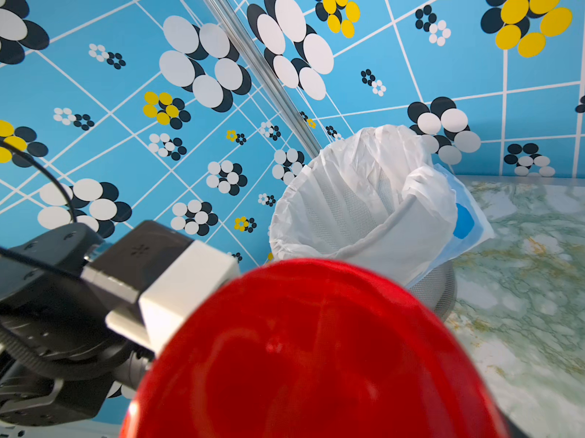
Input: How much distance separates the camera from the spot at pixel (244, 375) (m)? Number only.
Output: 0.079
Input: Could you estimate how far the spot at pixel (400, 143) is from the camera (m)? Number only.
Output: 0.327
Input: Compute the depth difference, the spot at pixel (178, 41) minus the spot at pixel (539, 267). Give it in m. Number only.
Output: 0.302
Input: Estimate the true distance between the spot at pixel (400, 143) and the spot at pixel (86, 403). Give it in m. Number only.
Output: 0.395
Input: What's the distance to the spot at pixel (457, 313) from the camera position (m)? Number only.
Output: 0.375
